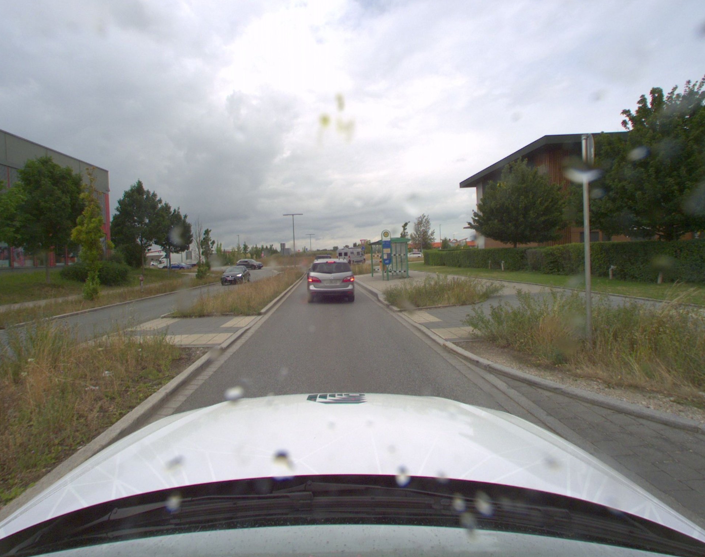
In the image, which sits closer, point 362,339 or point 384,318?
point 362,339

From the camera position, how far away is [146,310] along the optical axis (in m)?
12.7

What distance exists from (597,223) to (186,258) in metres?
68.8

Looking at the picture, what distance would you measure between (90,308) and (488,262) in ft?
76.2

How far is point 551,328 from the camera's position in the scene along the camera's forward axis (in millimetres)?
5439

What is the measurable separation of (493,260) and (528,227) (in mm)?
3970

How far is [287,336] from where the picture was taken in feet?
23.9

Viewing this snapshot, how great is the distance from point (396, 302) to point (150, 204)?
32408 millimetres

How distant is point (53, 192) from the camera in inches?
774

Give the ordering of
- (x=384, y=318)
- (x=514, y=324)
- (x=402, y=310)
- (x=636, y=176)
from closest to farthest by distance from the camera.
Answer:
1. (x=514, y=324)
2. (x=384, y=318)
3. (x=402, y=310)
4. (x=636, y=176)

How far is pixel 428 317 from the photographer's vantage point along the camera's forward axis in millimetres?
9001

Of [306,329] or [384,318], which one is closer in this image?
[306,329]

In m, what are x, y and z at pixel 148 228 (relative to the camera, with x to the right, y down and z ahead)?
(-20.22, -4.81, 33.48)

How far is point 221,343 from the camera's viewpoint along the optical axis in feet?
21.1

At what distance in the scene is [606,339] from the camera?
5170 millimetres

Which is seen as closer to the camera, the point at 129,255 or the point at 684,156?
the point at 684,156

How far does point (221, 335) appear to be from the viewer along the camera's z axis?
7051 millimetres

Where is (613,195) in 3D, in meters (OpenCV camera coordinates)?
(8.29, -2.63, 11.80)

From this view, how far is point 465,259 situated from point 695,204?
18099mm

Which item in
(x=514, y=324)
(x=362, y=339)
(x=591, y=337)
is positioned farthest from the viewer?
(x=362, y=339)

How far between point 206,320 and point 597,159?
47.7 feet

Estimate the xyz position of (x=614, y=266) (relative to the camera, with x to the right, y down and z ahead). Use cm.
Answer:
(951, -44, 1365)

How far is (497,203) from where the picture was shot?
21.1 m
